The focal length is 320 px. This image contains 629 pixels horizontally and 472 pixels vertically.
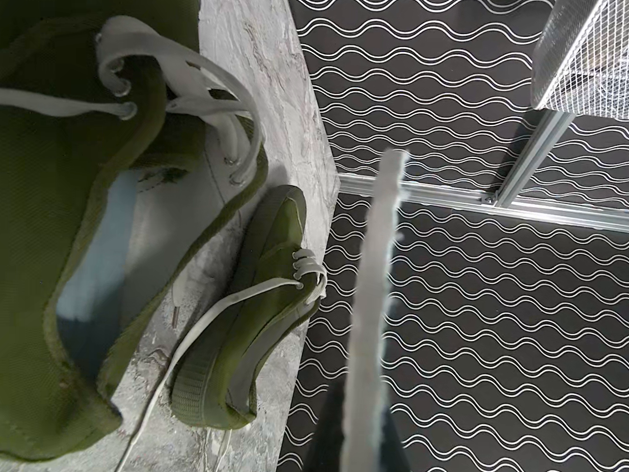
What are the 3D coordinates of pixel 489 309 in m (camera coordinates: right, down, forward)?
(0.390, 0.152, 0.685)

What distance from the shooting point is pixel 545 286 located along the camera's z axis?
66.5 cm

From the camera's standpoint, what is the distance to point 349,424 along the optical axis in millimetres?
76

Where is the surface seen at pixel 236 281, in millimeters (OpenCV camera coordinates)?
(-78, 42, 356)

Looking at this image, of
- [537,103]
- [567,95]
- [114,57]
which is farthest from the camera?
[537,103]

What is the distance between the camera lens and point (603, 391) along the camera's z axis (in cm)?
58.1

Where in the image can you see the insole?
(373,291)

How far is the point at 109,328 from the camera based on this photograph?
0.195 m

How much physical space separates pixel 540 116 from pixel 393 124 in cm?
25.7

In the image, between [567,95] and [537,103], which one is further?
[537,103]

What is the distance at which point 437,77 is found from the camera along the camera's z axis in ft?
1.596

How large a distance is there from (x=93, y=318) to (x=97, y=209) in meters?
0.072

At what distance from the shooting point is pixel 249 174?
180mm

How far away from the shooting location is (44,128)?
0.431 ft

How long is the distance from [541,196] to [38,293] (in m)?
0.834

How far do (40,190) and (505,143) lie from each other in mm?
658

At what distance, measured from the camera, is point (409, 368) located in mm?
694

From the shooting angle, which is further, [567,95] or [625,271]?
[625,271]
